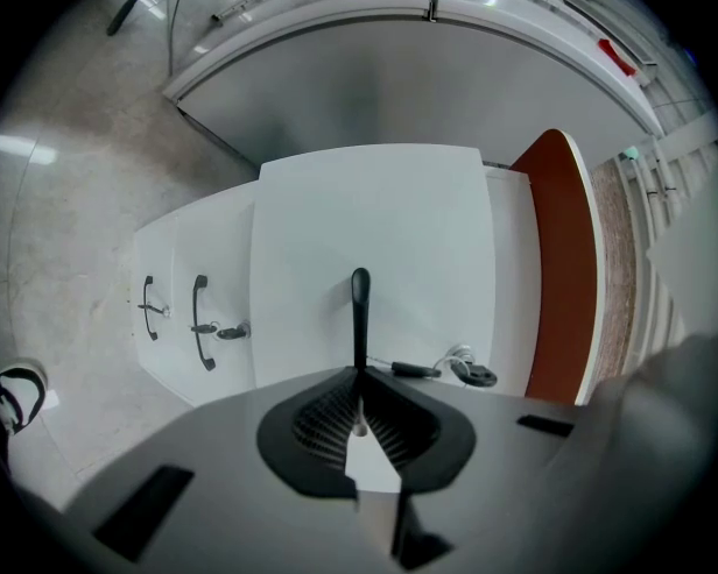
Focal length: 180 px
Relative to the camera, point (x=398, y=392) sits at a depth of 8 centimeters.
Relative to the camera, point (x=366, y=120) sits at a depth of 38 centimeters.
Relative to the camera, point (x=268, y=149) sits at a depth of 48 centimeters.
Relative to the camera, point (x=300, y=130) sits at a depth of 41 centimeters.
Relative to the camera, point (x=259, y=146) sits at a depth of 45 centimeters.
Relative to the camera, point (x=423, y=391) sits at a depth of 7 centimeters.
